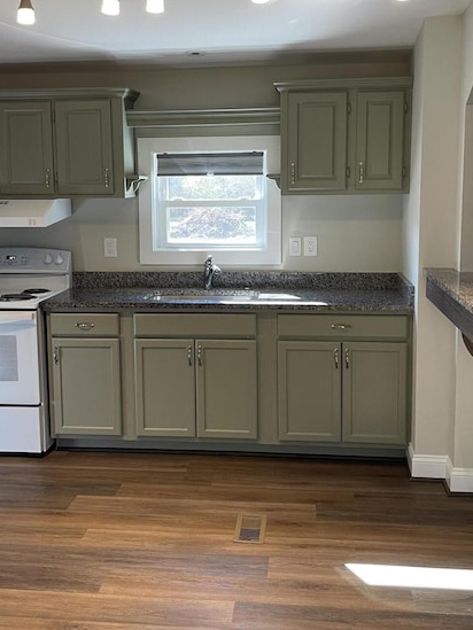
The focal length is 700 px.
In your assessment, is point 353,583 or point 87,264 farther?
point 87,264

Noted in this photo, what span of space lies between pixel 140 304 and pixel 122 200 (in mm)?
895

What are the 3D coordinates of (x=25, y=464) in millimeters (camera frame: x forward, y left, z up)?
(4063, 1206, -849)

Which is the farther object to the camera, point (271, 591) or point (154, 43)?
point (154, 43)

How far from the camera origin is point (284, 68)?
4250 millimetres

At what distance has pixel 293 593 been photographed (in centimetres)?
279

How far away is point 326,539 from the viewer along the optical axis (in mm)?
3202

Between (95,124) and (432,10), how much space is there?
1.98m

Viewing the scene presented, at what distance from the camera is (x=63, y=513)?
3.46 m

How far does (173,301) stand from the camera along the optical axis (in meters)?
4.02

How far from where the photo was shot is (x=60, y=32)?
3.65 m

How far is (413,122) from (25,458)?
9.60 ft

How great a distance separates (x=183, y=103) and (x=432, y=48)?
1599mm

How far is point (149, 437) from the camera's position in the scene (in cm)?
418

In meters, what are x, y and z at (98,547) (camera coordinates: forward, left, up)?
(3.14, 0.61, -1.01)

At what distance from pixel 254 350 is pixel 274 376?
19 centimetres

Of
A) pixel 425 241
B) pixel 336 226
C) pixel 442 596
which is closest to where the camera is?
pixel 442 596

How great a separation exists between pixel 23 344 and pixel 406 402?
2.18 meters

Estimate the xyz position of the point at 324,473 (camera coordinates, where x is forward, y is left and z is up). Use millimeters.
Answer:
(3944, -479, -862)

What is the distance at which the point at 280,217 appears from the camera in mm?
4434

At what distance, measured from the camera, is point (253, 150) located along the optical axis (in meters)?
4.39

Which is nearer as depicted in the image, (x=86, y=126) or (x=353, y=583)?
(x=353, y=583)

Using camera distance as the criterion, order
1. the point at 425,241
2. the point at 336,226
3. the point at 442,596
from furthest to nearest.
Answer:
1. the point at 336,226
2. the point at 425,241
3. the point at 442,596
